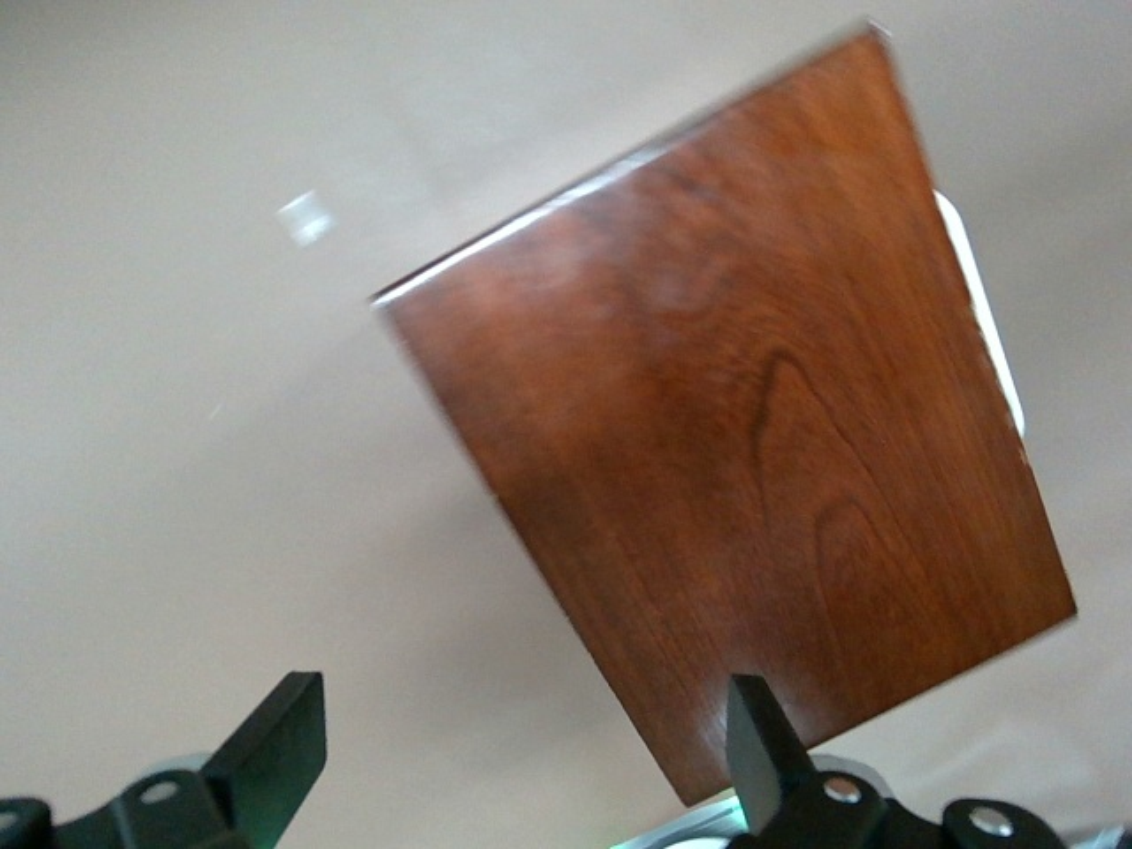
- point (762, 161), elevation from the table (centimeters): 21
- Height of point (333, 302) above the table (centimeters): 0
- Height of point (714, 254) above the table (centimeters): 21
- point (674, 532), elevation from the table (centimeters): 21
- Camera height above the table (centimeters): 53
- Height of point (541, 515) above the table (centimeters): 21
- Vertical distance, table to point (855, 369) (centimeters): 21
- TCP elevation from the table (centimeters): 39
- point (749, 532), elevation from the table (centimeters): 21
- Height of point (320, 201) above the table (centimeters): 0
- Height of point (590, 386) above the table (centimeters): 21
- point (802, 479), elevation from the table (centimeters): 21
